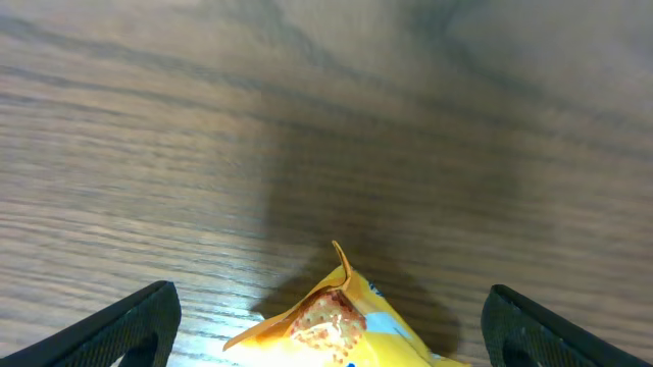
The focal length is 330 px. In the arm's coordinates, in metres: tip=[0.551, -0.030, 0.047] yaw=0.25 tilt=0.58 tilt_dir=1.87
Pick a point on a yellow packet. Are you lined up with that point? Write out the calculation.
Yellow packet: pixel (343, 330)
Where the gripper would land: (328, 283)
Error right in the image ≈ 0.006 m
Error up in the image ≈ -0.016 m
Image right, in the arm's axes = (cos(yaw), sin(yaw)) = (cos(0.25), sin(0.25)) = (0.969, 0.247)
Image up, in the arm's axes = (-sin(yaw), cos(yaw)) = (-0.247, 0.969)
Move = error right × image right + error up × image up = 0.006 × (0.969, 0.247) + (-0.016) × (-0.247, 0.969) = (0.010, -0.014) m
New position = tip + move = (0.551, -0.030) + (0.010, -0.014) = (0.561, -0.044) m
Length of the move = √(0.010² + (-0.014)²) = 0.017 m
Lined up (within 0.02 m)? 0.017 < 0.02, so yes
